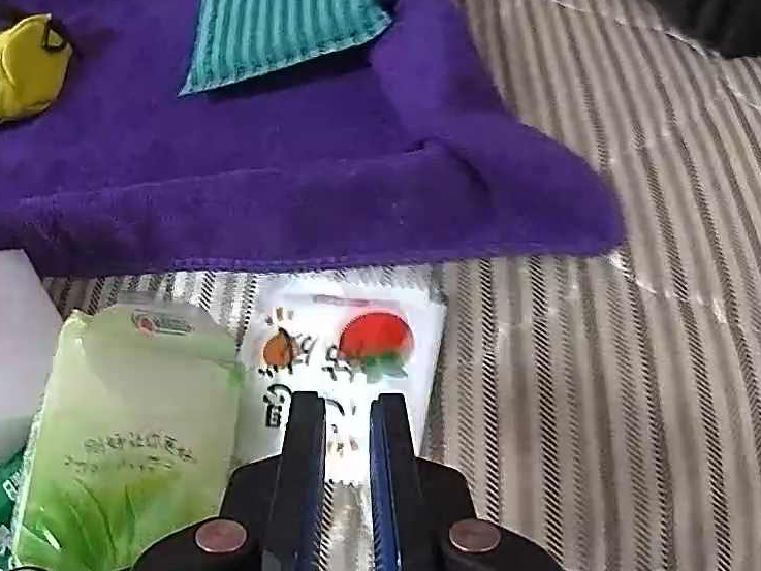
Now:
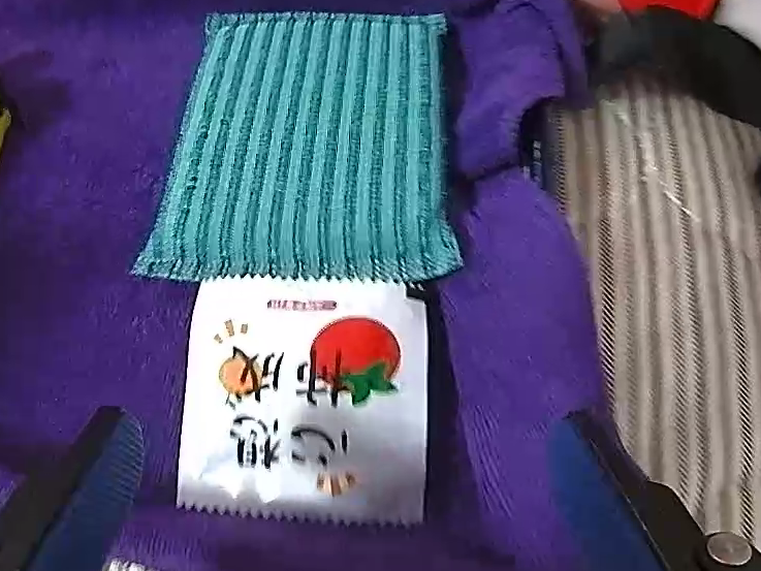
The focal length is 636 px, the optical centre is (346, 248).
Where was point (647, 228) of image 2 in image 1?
[531, 17]
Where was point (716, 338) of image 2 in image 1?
[595, 67]
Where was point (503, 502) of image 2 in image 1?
[414, 121]
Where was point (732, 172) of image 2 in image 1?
out of view
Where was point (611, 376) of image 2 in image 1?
[513, 97]
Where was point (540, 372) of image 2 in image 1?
[429, 55]
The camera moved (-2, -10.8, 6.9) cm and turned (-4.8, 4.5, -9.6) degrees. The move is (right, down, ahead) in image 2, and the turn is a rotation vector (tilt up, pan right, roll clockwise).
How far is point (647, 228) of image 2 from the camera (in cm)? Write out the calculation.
Same point in image 1: (531, 17)
Lens distortion: too large to triangulate
Depth by eye ≈ 19.8 cm
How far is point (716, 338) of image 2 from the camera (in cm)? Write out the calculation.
Same point in image 1: (595, 67)
Lens distortion: too large to triangulate
Depth by eye ≈ 17.6 cm
